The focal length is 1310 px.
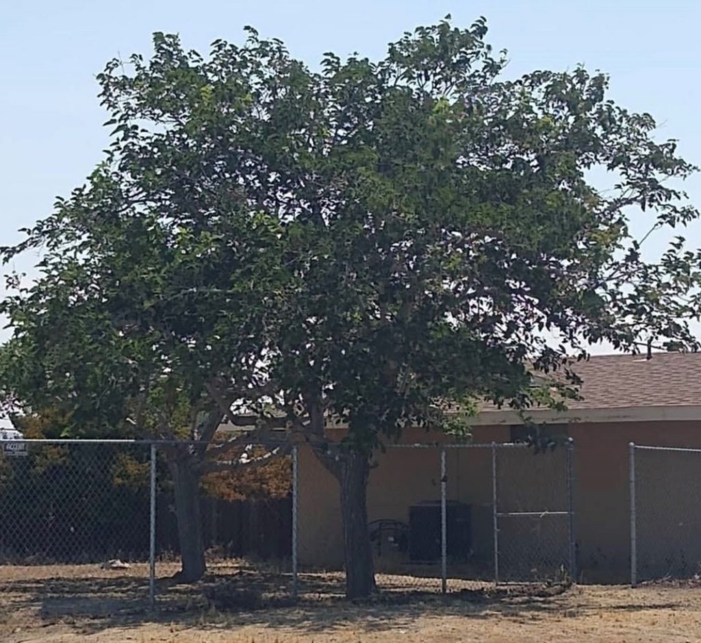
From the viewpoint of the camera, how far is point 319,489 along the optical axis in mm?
23938

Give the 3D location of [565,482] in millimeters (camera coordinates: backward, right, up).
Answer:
(-21703, 3558, -2667)

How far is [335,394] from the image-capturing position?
47.7ft

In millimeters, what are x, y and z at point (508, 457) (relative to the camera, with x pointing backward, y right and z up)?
(-22094, 2663, -2287)

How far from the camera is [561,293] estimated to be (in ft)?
51.3

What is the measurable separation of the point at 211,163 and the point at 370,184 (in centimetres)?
243

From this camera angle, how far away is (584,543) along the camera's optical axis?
68.9 feet

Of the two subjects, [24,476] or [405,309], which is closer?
[405,309]

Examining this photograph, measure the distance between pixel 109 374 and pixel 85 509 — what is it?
392 inches

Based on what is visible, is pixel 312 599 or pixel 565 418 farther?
pixel 565 418

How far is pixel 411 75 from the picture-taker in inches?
646

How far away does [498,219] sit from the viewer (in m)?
14.7

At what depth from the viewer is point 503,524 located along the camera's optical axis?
22.0 metres

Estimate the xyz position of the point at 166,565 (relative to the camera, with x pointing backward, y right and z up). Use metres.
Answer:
(-22.73, -3.20, -4.23)

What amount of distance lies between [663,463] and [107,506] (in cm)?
1020

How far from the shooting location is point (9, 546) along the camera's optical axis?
939 inches

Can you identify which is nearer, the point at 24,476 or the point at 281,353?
the point at 281,353

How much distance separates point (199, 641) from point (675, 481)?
33.2 feet

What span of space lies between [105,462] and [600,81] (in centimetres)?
1197

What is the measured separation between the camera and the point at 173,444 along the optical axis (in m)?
15.0

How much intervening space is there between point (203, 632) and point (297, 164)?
220 inches
